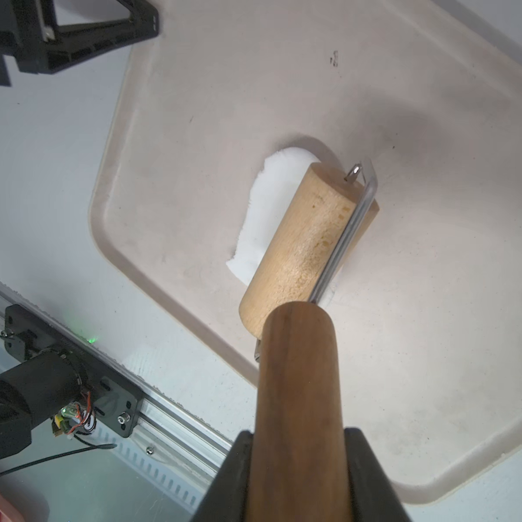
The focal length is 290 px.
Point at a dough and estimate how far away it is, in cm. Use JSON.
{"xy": [267, 203], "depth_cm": 22.2}
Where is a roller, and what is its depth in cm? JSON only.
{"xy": [303, 244], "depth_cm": 14.8}
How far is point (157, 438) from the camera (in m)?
0.355
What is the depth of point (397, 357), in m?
0.227
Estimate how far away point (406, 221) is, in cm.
19.8
